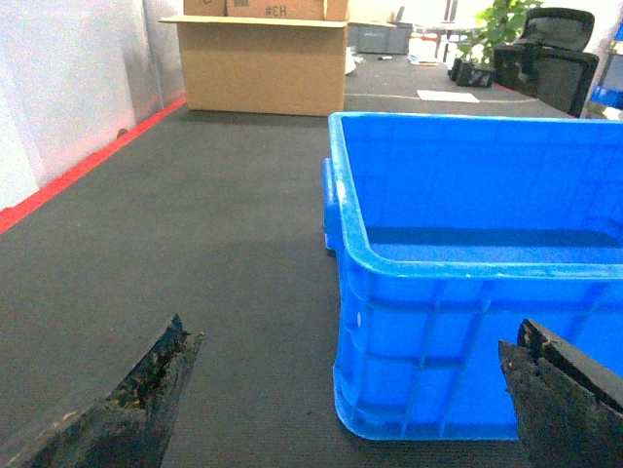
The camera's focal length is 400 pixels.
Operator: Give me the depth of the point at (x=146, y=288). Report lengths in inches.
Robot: Around 17.7 inches.
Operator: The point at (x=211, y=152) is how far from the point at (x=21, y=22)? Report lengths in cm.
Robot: Around 36.7 centimetres.
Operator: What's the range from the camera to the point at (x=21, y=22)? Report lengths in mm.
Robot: Around 639 millimetres.
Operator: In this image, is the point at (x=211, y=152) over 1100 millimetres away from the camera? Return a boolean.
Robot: False
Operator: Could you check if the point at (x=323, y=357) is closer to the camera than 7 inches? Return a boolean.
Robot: False
